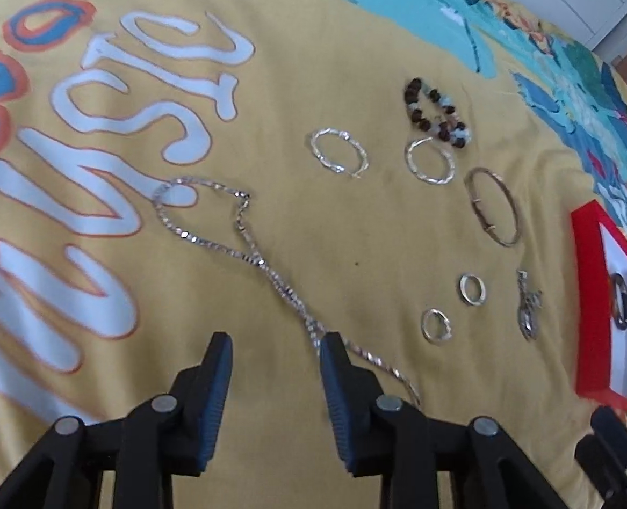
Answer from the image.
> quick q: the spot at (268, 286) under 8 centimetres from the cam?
Nope.
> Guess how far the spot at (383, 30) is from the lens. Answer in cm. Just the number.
27.4
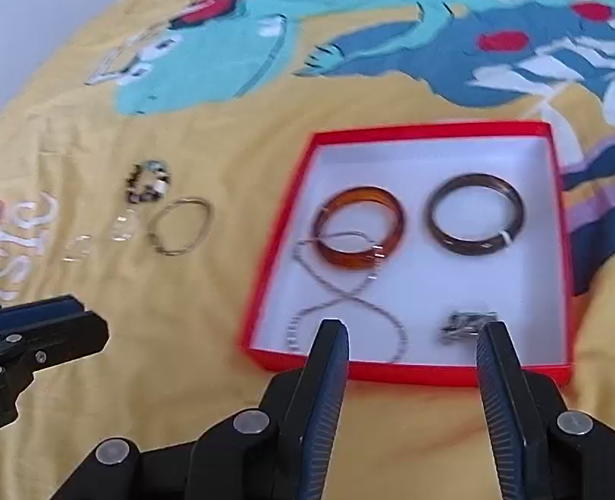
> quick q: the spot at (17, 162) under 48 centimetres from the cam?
Nope.
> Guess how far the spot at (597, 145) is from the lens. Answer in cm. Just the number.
32.6
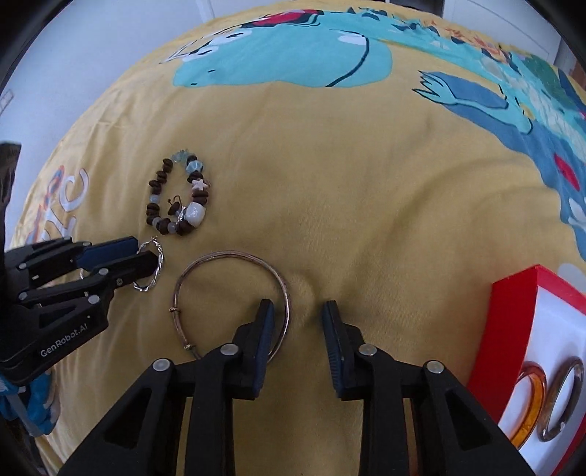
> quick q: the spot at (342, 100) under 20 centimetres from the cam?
Yep.
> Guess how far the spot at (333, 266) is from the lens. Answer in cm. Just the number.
11.0
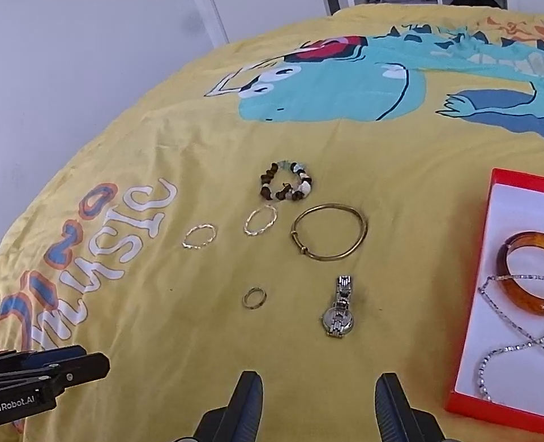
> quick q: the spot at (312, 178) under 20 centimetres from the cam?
Nope.
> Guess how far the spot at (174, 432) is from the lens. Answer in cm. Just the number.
21.6
